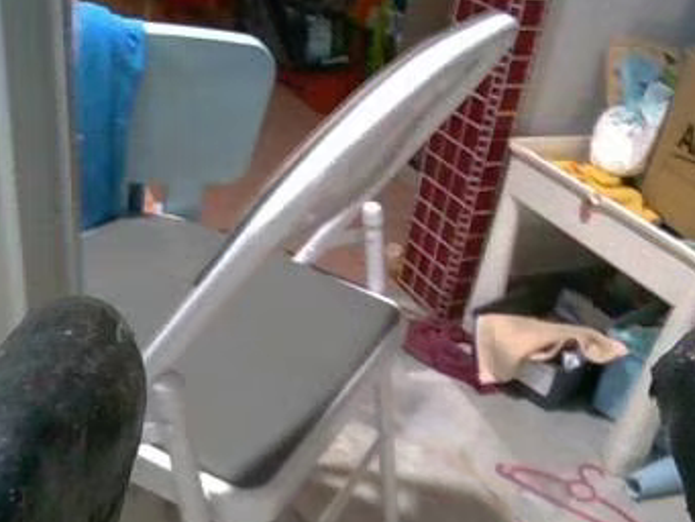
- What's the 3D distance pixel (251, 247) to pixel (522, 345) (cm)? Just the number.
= 92.1
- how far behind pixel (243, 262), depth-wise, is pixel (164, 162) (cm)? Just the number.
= 42.4
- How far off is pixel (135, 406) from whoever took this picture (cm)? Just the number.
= 9.4
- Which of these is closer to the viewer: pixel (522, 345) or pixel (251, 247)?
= pixel (251, 247)
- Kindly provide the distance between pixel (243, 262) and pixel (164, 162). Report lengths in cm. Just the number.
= 46.2
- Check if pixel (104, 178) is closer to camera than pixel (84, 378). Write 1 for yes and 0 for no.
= 0
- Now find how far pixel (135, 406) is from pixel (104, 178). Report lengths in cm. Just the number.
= 87.7
